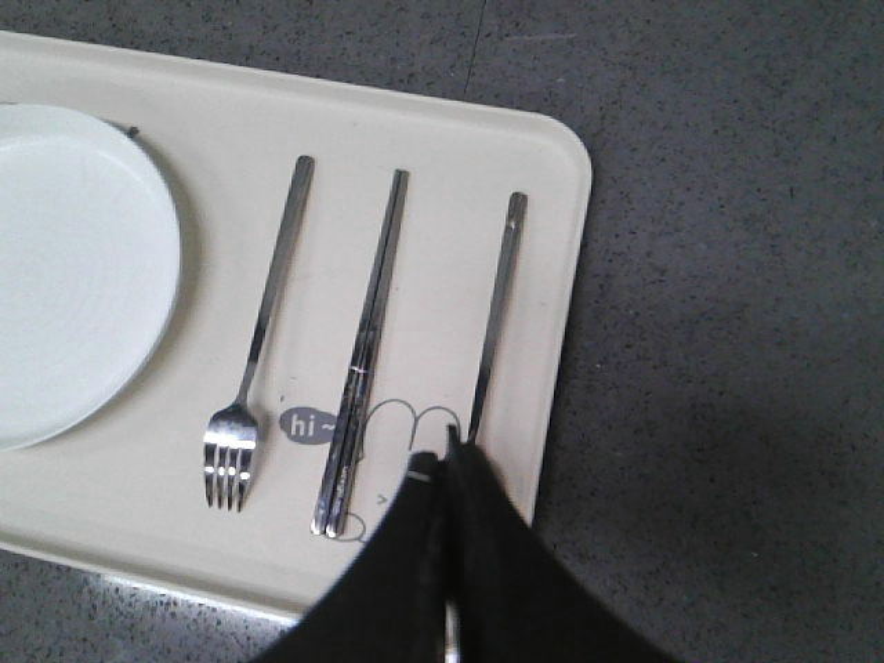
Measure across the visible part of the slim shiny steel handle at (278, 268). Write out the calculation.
True span ~ 13.5 cm
Edge pixels: (244, 403), (307, 157)
Span in the image = sqrt((307 - 244)**2 + (403 - 157)**2) = 254 px
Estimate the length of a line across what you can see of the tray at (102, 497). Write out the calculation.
True span ~ 26.7 cm
Edge pixels: (216, 599), (300, 78)
Span in the image = sqrt((300 - 216)**2 + (599 - 78)**2) = 528 px
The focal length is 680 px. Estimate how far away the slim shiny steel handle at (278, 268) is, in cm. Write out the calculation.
Distance from the camera = focal length * true span / span in the image = 680 * 13.5 / 254 = 36.1 cm
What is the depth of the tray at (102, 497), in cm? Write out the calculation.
Distance from the camera = focal length * true span / span in the image = 680 * 26.7 / 528 = 34.4 cm
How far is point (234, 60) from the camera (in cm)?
38.6
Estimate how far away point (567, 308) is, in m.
0.329
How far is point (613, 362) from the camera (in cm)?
33.5
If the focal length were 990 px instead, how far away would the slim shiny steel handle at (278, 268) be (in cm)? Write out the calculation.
Distance from the camera = focal length * true span / span in the image = 990 * 13.5 / 254 = 52.6 cm
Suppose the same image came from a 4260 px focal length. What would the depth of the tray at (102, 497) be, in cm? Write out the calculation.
Distance from the camera = focal length * true span / span in the image = 4260 * 26.7 / 528 = 215.4 cm
